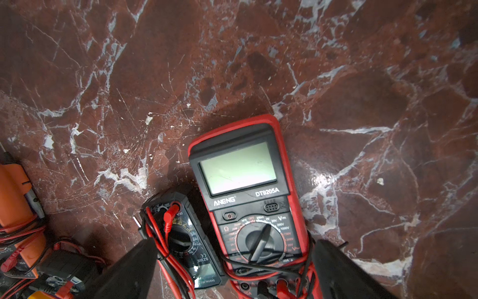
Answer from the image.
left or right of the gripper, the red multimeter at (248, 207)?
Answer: right
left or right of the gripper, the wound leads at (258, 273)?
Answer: right
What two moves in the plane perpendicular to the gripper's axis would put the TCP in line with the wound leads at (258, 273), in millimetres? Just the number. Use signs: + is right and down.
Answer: (24, 84)
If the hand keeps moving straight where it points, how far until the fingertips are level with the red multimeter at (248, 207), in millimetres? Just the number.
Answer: 56
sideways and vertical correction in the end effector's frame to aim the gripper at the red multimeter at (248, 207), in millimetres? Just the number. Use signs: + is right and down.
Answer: (13, 26)
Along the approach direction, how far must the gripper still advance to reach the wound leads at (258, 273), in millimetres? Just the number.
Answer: 34
